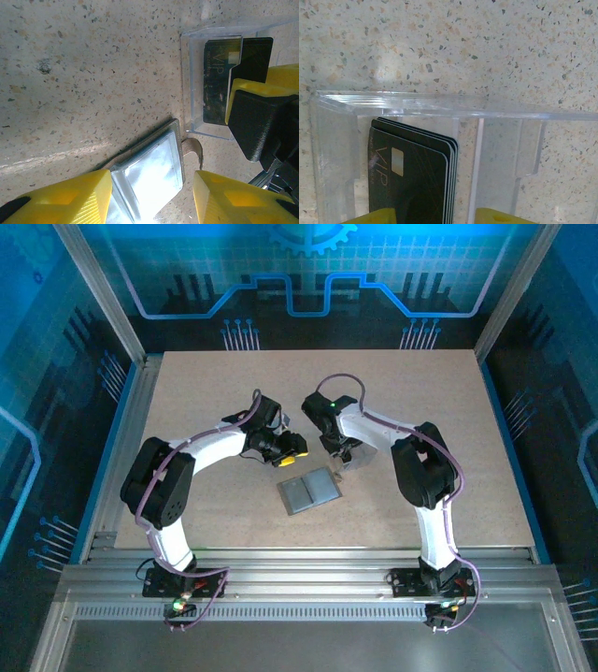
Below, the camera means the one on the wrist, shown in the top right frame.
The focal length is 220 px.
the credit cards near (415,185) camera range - 0.083 m
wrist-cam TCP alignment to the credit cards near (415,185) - Left: 0.008 m / up: 0.019 m
